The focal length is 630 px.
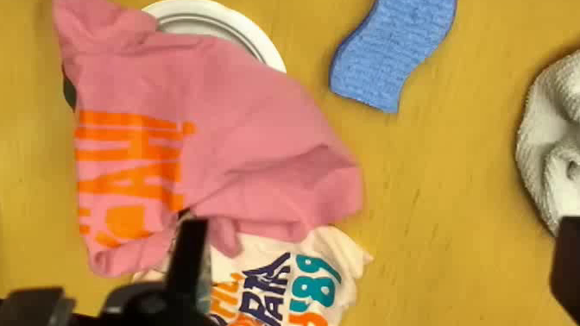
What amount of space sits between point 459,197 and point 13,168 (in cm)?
46.6

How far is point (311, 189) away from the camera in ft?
1.815

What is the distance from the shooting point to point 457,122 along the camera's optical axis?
56.8 cm

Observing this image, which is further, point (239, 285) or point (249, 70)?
point (239, 285)

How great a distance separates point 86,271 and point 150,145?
25.0cm

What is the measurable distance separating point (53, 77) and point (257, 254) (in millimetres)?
265

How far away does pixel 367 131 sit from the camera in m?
0.585

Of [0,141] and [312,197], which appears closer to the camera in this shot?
[312,197]

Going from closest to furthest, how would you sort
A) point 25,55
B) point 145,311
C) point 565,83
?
1. point 145,311
2. point 565,83
3. point 25,55

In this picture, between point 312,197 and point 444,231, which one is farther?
point 444,231

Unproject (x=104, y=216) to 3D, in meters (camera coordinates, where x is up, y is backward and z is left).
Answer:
(-0.048, -0.557, 0.164)

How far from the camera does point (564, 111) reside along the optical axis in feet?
1.701

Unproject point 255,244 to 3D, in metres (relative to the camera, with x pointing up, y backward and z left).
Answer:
(-0.079, -0.610, 0.034)

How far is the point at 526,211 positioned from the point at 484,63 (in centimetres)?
15.7

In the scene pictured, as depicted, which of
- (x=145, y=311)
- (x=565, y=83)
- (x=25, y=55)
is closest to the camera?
(x=145, y=311)

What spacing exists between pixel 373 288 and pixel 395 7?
311 millimetres

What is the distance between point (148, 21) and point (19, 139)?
0.713 feet

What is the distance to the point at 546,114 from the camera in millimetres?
531

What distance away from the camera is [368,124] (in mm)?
582

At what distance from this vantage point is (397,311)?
68.7 centimetres

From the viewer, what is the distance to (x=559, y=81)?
0.503 metres

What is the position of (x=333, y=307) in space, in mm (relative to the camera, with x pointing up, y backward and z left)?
(-144, -625, -43)

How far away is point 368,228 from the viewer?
639 millimetres
